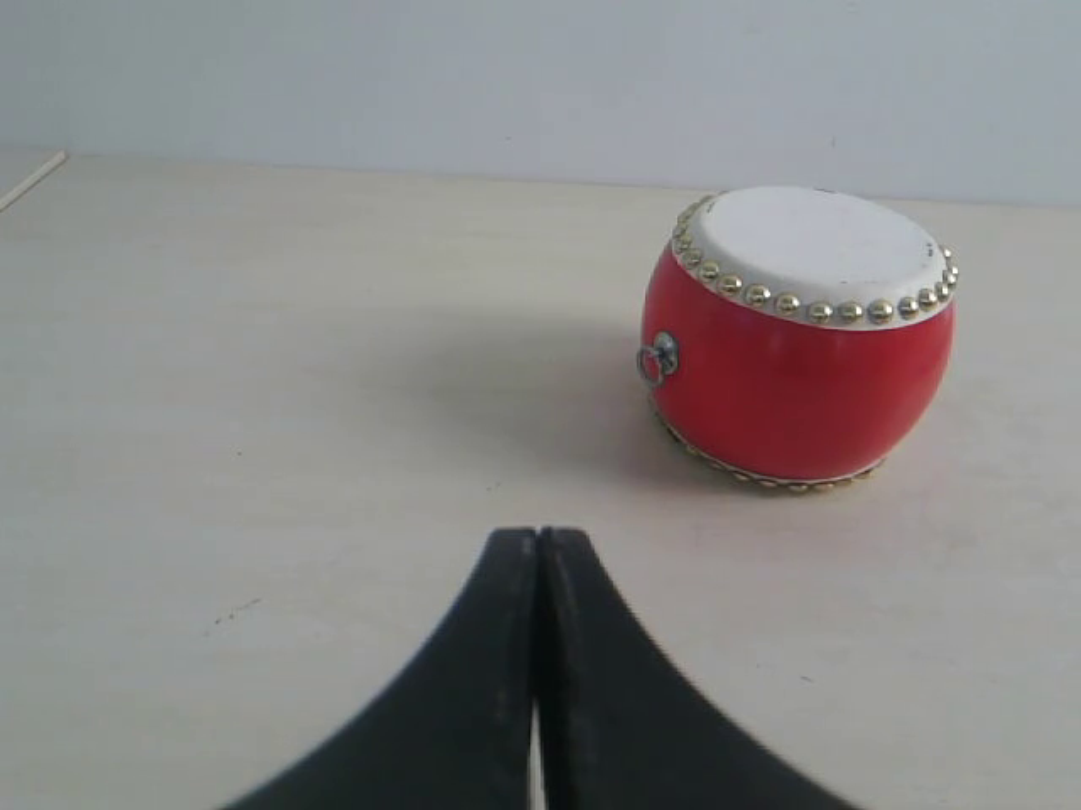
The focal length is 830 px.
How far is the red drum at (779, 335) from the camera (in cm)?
35.5
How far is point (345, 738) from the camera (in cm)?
6.8
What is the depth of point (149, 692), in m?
0.295
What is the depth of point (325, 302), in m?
0.515
